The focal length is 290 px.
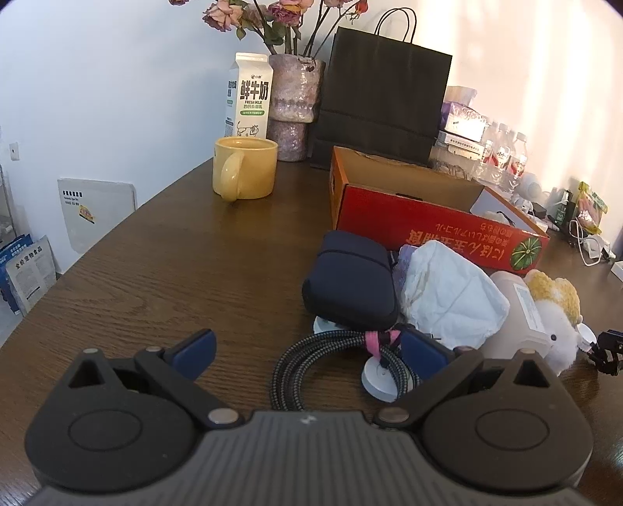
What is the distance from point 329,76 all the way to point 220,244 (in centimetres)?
44.5

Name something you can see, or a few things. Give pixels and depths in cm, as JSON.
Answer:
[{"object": "yellow mug", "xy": [244, 169], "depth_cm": 38.0}]

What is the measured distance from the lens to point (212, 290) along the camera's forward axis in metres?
0.24

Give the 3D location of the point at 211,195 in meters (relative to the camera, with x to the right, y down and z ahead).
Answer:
(-0.146, -0.096, 0.410)

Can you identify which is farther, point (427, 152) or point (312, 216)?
point (427, 152)

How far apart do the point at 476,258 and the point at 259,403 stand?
331 millimetres

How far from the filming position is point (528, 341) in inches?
6.00

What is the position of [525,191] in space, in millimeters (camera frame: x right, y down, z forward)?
(609, -193, 638)

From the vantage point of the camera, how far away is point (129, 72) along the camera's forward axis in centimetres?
60.0

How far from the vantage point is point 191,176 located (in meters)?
0.47

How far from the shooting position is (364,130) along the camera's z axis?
0.57 metres

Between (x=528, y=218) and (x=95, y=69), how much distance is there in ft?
3.92

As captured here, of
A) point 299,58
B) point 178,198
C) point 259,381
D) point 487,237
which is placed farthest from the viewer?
point 299,58

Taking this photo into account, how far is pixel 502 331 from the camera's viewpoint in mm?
173

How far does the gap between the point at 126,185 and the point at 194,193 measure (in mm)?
590

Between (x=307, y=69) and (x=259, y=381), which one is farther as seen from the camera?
(x=307, y=69)

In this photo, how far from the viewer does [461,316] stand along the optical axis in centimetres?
20.0

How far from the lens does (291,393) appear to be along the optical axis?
0.521 feet
